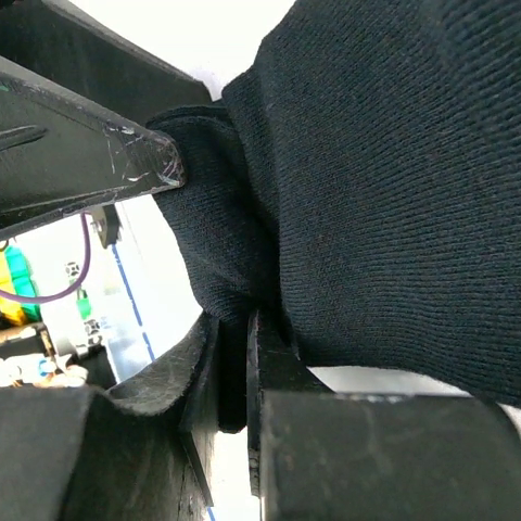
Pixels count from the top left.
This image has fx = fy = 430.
[request] How far across, left or right, is the black fabric seen at 389,190 from the jaws? Use inches. Format: JSON Count left as positive.
[reply] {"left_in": -1.3}
